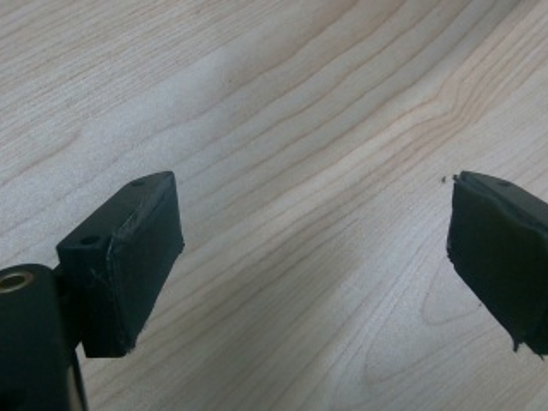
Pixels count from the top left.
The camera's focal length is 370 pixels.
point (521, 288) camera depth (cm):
8
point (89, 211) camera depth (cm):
13
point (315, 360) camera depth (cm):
13
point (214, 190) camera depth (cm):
13
